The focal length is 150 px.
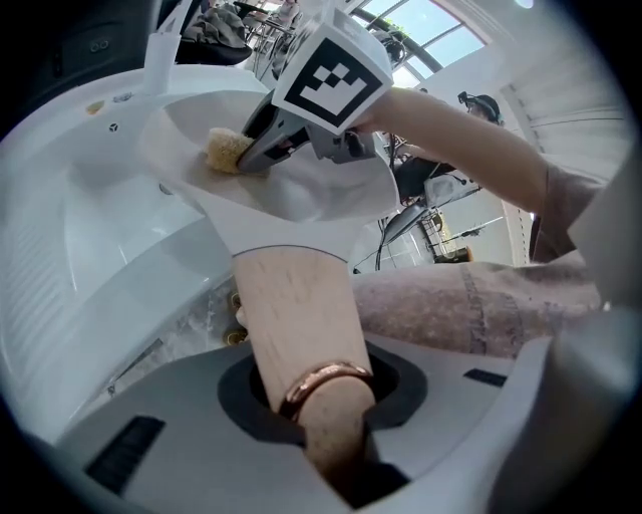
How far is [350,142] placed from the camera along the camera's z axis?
0.149 metres

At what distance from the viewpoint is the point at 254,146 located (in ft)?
0.456

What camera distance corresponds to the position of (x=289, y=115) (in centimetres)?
10.6

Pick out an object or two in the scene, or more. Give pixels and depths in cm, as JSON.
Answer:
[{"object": "scrubber", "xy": [226, 149], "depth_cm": 14.0}]

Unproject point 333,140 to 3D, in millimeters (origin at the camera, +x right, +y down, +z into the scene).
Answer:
(12, -113, 126)

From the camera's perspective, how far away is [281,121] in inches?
4.47

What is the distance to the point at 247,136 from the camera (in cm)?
16.2

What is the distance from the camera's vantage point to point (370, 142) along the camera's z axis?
16.2cm

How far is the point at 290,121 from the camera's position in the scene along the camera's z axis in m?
0.109

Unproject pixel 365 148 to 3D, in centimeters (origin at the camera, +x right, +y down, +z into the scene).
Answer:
(5.5, -13.3, 16.0)

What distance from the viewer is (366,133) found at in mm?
146

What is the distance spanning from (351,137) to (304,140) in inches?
2.14
